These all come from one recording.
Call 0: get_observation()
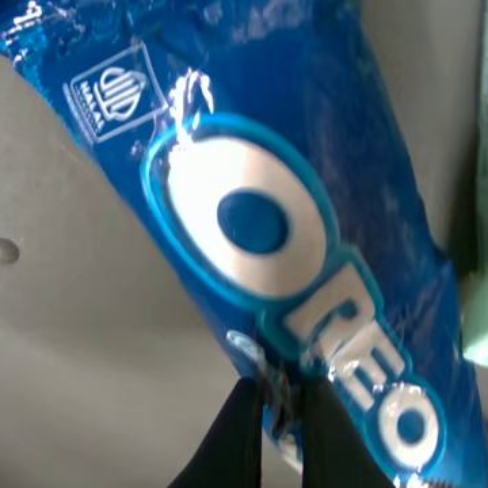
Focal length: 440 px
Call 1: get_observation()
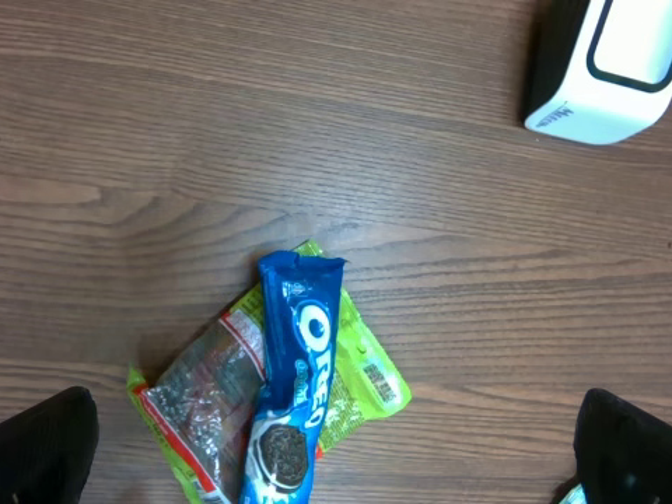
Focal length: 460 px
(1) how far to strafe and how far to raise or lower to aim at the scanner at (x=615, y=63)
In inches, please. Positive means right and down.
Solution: +8.0, -2.1
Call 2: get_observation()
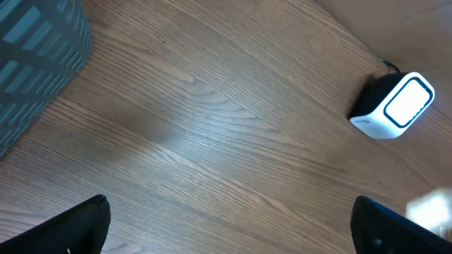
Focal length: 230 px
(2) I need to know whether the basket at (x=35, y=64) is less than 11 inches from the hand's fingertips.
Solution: Yes.
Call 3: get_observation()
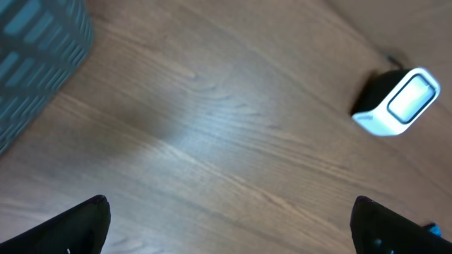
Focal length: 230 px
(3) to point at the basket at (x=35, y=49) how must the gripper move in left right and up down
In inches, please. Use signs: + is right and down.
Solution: -5.9, -1.9
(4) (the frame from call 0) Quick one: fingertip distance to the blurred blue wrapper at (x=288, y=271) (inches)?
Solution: 1.4
